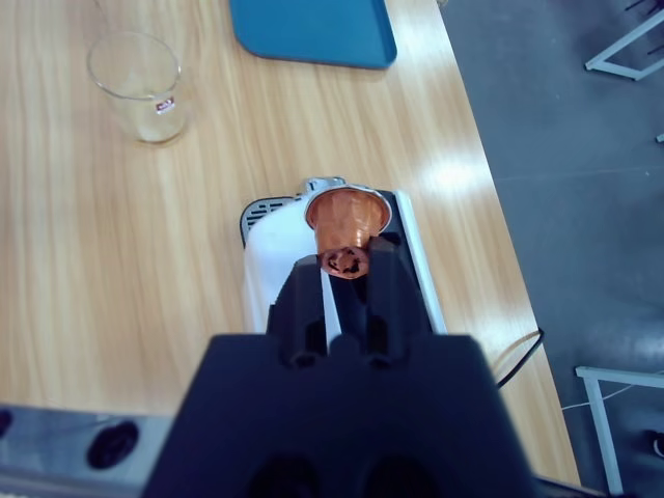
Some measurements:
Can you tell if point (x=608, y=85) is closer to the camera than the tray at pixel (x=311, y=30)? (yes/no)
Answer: No.
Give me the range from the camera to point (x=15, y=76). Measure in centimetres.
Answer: 29.6
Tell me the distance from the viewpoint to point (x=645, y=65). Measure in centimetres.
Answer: 233.3
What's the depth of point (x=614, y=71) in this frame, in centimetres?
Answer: 212.3
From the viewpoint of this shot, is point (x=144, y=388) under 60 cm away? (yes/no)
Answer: Yes.
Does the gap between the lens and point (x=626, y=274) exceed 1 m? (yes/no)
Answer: Yes.
